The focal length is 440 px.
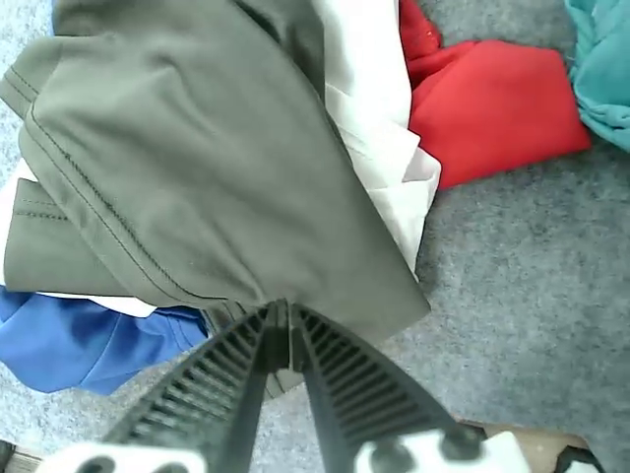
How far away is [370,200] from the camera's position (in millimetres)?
186

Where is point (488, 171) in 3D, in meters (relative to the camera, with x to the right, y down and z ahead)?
(0.085, -0.032, 0.216)

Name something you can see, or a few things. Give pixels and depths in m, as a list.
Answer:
- bunched blue shirt (79,345): 0.231 m
- olive-grey knit shirt (197,167): 0.196 m
- rumpled white shirt (375,89): 0.193 m

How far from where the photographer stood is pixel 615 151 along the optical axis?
0.717ft

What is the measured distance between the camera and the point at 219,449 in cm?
7.6

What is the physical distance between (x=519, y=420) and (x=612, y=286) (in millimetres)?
83

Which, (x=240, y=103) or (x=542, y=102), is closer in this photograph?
(x=240, y=103)

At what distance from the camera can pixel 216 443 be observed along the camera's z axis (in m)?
0.077

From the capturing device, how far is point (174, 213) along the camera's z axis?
21.4cm

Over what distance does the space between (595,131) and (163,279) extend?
0.704ft

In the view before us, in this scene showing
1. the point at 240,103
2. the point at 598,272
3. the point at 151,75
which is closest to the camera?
the point at 240,103

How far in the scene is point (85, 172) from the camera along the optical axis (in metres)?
0.215

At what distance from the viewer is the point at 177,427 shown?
0.268 feet

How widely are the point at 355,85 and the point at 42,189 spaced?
0.509 feet

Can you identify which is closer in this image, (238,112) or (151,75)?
(238,112)

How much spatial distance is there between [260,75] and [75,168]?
0.107 meters

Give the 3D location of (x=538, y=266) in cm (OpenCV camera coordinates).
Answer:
(11.6, 1.5, 22.9)

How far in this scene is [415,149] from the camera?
200 mm
